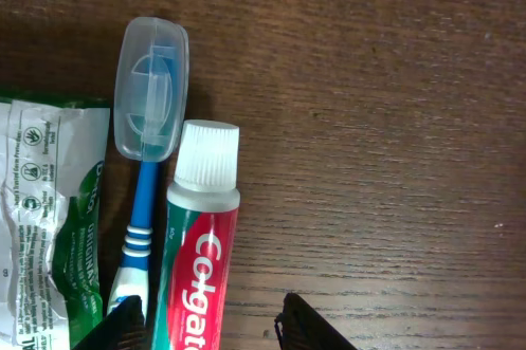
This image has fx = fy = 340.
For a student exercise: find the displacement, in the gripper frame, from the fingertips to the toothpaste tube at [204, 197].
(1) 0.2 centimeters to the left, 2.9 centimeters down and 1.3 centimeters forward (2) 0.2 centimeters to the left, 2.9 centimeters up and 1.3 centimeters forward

(2) 0.2 centimeters to the left, 2.9 centimeters up and 1.3 centimeters forward

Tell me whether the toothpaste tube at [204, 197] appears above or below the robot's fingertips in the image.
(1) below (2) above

(2) above

